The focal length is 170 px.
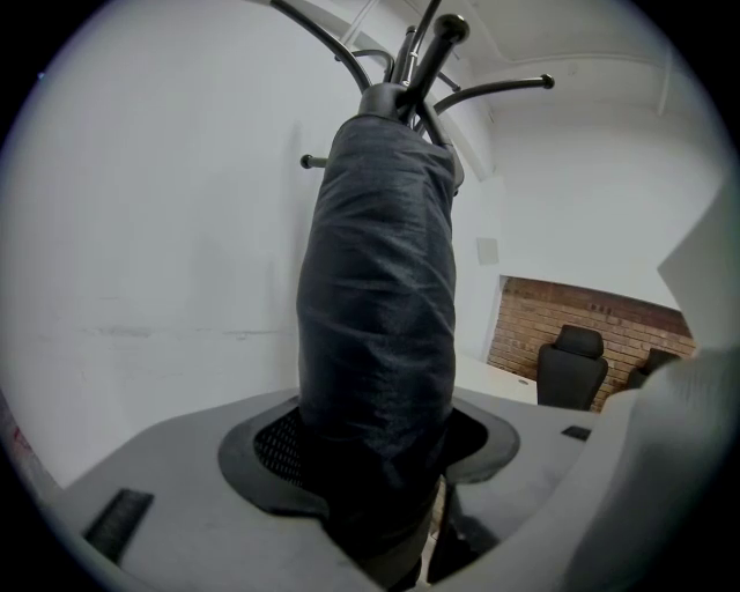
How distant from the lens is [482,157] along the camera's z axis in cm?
101.7

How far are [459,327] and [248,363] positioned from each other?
1.27m

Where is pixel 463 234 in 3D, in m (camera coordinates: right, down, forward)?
(0.600, -0.401, 1.025)

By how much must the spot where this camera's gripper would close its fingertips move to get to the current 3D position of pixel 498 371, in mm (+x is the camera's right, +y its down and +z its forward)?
(934, 508, 947)

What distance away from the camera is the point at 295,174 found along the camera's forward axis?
0.36 metres

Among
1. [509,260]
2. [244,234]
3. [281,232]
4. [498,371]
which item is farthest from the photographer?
[509,260]

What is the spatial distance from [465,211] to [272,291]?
120.6cm

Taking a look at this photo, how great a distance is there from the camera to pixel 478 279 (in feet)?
4.27

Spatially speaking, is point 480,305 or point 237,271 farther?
point 480,305

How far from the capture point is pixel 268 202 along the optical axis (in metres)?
0.34

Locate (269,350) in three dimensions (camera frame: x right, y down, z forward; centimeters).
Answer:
(-25.6, 14.1, 39.7)

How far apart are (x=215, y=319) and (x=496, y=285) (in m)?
1.66

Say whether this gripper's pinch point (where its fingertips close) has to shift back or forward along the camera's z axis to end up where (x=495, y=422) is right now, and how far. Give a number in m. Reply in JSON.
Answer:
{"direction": "back", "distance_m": 0.058}

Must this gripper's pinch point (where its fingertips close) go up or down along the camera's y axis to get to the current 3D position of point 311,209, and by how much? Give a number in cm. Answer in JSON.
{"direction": "up", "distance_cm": 27.4}

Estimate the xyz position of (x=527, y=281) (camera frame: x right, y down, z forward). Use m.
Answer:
(1.359, -0.122, 1.210)

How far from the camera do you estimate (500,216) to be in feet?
3.76

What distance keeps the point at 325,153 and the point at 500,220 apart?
1398 mm

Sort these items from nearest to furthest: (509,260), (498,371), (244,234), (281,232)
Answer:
(244,234) → (281,232) → (498,371) → (509,260)

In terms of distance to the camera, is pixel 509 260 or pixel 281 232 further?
pixel 509 260

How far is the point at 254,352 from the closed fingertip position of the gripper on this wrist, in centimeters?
40.3

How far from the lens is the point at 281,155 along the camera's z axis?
331 mm

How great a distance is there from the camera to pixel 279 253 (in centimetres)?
38.0

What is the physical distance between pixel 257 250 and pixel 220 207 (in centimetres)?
12.7

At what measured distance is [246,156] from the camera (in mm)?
284

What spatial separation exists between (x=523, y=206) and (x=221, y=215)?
1.86 m

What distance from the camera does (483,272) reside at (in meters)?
1.27

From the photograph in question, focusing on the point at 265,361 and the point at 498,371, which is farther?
the point at 498,371
